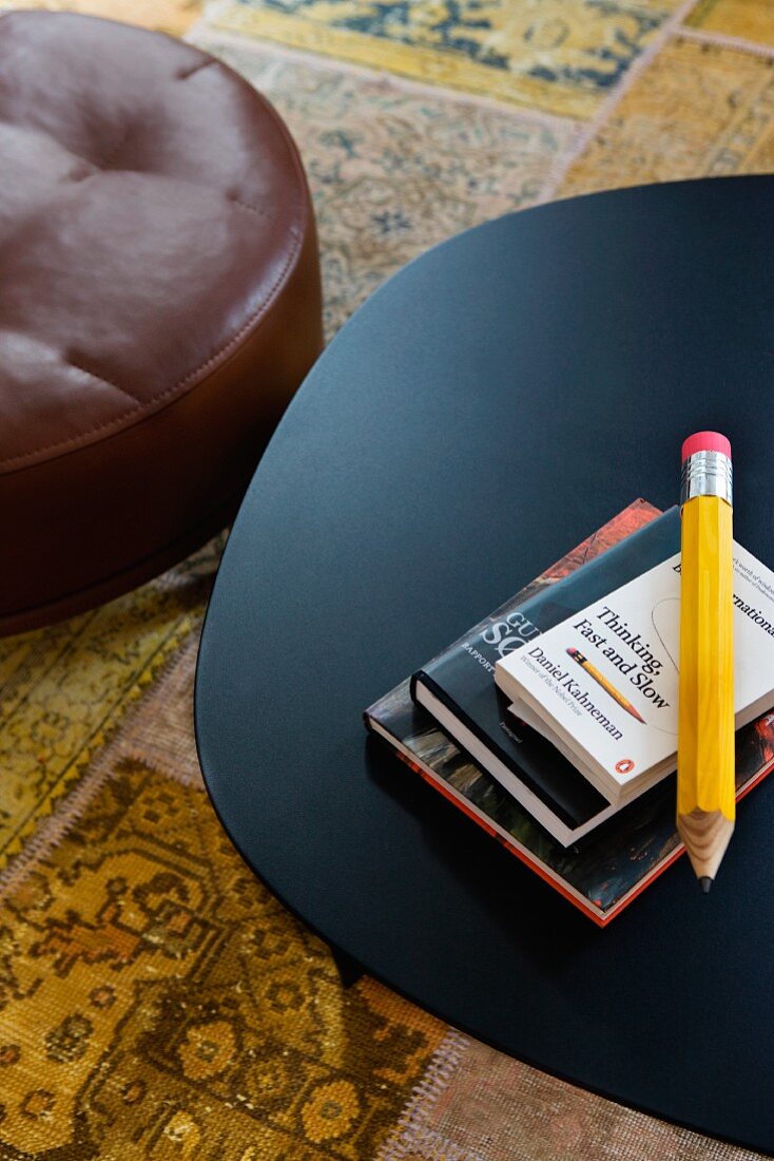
### What's the camera's distance to the hardcover book at pixel (510,636)? No need to be exact.
1.3 metres

### Find the depth of the spot at pixel (360,816). No need to be exact.
1.3 metres

### distance the hardcover book at pixel (510,636) and the spot at pixel (765,738)
No need to be exact.
0.2 metres

